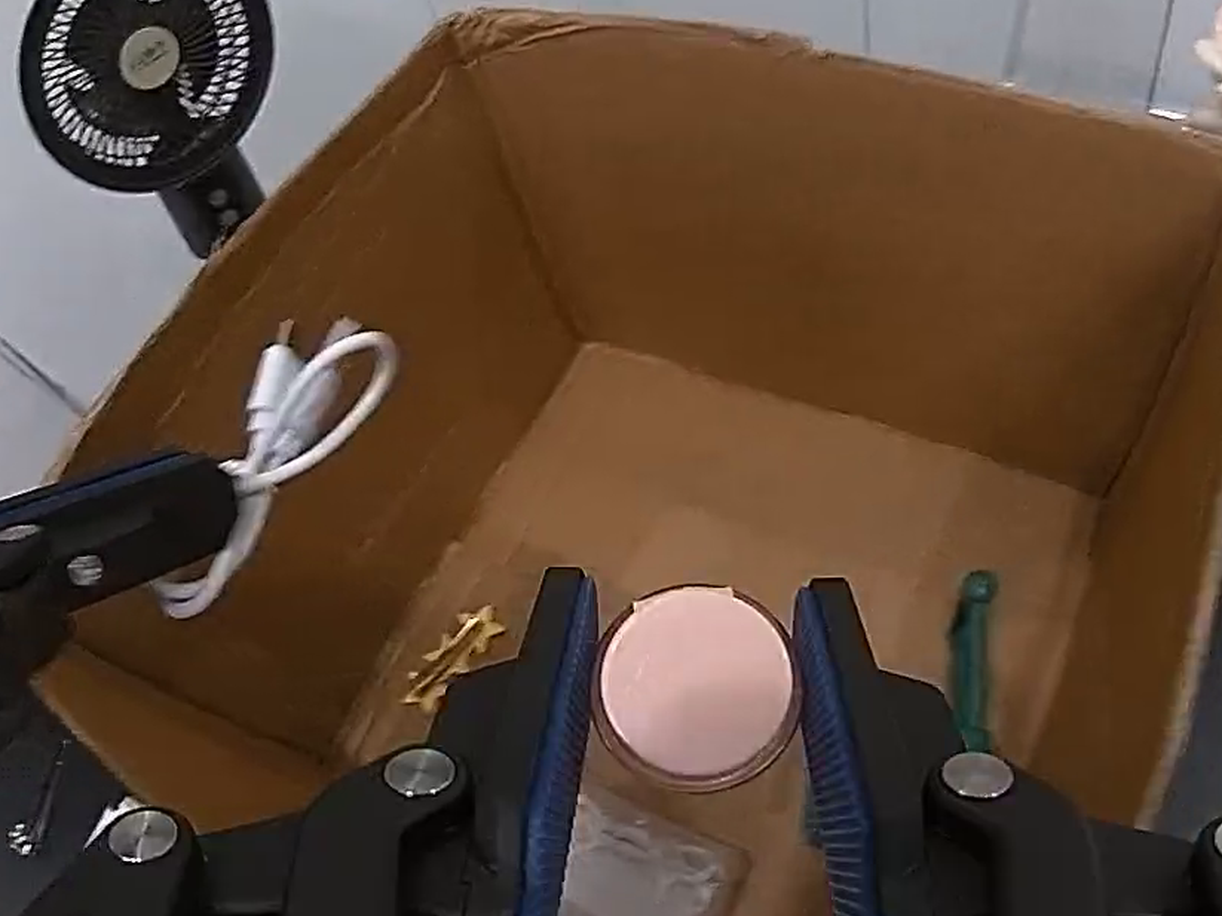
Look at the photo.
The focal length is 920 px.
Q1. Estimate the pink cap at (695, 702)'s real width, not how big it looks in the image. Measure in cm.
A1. 2.1 centimetres

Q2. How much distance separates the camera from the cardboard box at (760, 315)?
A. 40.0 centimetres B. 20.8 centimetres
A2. A

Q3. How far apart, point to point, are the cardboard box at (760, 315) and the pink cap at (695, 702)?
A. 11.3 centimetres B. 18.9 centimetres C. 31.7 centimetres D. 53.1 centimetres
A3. C

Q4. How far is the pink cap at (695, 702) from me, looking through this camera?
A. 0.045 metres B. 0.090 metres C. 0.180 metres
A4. B

